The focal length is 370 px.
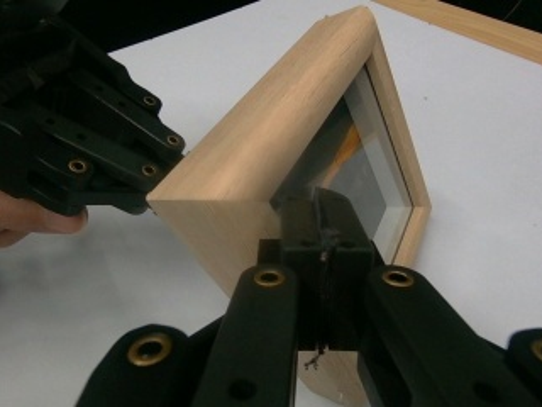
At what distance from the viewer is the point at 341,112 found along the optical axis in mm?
164

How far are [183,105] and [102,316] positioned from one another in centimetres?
20.1

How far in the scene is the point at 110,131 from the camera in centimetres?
15.2

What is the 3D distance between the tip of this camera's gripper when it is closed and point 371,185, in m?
0.086

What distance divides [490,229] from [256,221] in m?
0.181

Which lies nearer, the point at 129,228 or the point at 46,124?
the point at 46,124

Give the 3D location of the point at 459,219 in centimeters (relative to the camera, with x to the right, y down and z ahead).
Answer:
(11.4, 1.0, 22.1)

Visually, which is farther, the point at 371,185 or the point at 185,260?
the point at 185,260

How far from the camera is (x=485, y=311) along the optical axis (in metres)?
0.182

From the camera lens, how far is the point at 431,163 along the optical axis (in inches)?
10.01

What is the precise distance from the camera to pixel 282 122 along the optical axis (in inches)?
3.84

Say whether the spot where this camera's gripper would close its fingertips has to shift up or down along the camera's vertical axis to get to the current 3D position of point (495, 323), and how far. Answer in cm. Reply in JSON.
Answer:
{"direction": "down", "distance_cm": 5.2}

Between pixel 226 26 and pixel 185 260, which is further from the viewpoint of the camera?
pixel 226 26

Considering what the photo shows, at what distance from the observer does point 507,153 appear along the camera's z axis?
0.829 feet

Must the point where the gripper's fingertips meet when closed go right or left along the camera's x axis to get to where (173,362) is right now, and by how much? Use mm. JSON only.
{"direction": "left", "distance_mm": 25}

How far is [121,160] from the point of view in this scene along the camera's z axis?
126 millimetres

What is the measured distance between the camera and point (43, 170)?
0.112 metres

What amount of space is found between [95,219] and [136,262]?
52 millimetres

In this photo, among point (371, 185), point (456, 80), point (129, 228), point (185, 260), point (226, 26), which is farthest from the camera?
point (226, 26)

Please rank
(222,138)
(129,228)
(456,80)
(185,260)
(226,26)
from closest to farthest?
1. (222,138)
2. (185,260)
3. (129,228)
4. (456,80)
5. (226,26)

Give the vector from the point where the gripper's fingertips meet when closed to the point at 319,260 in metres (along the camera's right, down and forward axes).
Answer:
(0.000, 0.006, -0.035)

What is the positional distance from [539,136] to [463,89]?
0.245 ft

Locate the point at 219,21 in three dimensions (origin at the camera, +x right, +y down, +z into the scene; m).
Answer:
(-0.064, -0.225, 0.454)

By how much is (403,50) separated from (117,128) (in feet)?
1.027

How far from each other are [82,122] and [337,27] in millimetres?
111

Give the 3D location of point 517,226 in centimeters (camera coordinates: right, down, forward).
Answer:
(14.4, 1.3, 21.3)

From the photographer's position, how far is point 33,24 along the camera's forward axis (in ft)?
0.451
